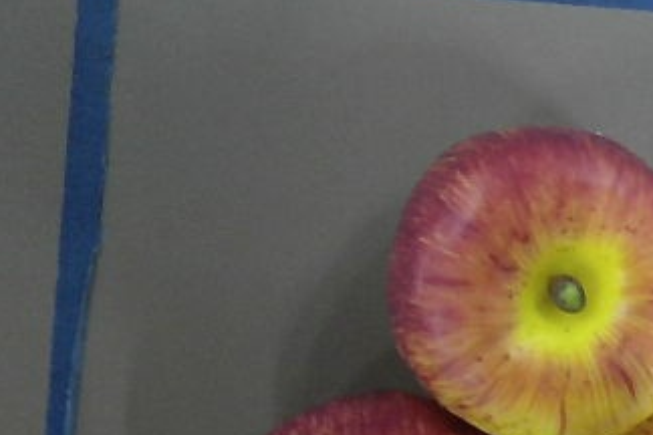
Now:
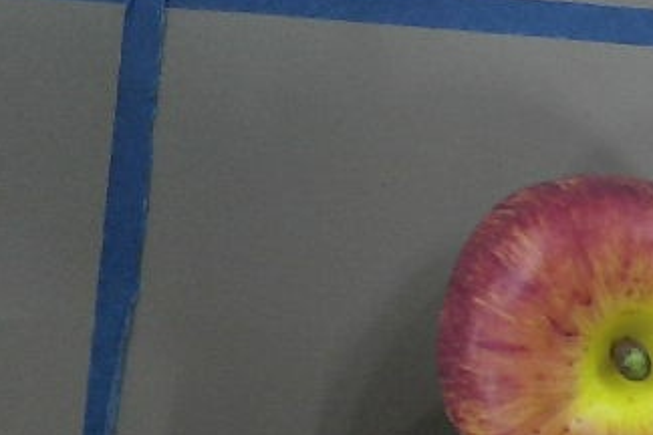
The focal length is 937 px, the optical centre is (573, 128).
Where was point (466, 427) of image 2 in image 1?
[414, 358]
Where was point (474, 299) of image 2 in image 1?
[420, 239]
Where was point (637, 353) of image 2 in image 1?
[572, 287]
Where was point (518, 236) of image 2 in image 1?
[461, 180]
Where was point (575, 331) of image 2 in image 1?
[514, 266]
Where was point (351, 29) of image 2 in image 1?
out of view
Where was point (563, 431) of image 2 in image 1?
[504, 359]
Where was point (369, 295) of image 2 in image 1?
[323, 243]
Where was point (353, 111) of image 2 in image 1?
[305, 69]
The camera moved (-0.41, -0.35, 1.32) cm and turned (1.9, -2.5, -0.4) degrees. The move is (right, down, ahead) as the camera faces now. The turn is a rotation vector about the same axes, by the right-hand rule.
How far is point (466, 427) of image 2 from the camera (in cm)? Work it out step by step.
Match in image 1: (414, 358)
Lens distortion: small
Corrected for the turn = (414, 358) rotated by (-1.9, 2.5, 0.4) degrees = (453, 389)
Disparity in y = 389 - 427 = -38 px
Pixels from centre = 389 - 128 = 261 px
Depth = (focal length * move down - pixels from centre * move ahead) / disparity = (937 * (-0.35) - 261 * 1.32) / (-38) = (-327.95 - 344.52) / (-38) = -672.47 / (-38) = 17.7 cm
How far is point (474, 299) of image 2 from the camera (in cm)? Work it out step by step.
Match in image 1: (420, 239)
Lens distortion: small
Corrected for the turn = (420, 239) rotated by (-1.9, 2.5, 0.4) degrees = (460, 269)
Disparity in y = 269 - 299 = -30 px
Pixels from centre = 269 - 128 = 141 px
Depth = (focal length * move down - pixels from centre * move ahead) / disparity = (937 * (-0.35) - 141 * 1.32) / (-30) = (-327.95 - 186.12) / (-30) = -514.07 / (-30) = 17.1 cm
